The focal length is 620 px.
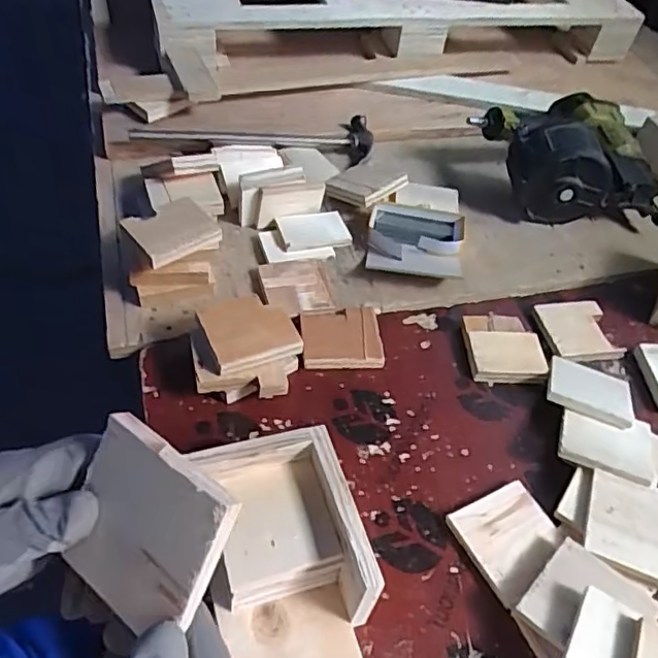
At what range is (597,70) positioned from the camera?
3.800 ft

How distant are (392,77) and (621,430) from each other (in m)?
0.665

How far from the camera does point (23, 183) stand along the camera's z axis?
1241 millimetres

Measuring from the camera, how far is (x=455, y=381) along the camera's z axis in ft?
2.262

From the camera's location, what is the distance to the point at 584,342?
0.734m

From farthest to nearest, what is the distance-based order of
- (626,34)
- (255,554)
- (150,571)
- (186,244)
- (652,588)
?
(626,34)
(186,244)
(652,588)
(255,554)
(150,571)

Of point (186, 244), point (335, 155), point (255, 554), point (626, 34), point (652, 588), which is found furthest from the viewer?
point (626, 34)

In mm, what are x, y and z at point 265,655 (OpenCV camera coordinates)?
(-49, 253, 479)

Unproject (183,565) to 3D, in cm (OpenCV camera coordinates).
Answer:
(-6.9, 11.2, 29.3)

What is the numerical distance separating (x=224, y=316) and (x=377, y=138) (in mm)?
448

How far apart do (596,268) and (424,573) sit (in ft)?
1.641

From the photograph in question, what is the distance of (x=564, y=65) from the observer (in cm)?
113.9

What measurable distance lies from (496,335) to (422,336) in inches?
3.39

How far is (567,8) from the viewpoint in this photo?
1.071m

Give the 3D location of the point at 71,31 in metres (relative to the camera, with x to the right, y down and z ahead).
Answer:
(-0.448, -0.518, 1.076)

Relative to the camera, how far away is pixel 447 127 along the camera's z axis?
3.217 feet

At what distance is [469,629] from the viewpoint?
51.9 cm

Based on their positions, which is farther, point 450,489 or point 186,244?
point 186,244

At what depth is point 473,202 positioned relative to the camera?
89.1 cm

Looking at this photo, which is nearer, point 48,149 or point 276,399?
point 276,399

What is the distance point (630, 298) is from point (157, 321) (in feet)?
1.984

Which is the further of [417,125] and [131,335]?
[417,125]

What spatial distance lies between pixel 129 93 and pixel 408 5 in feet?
1.561
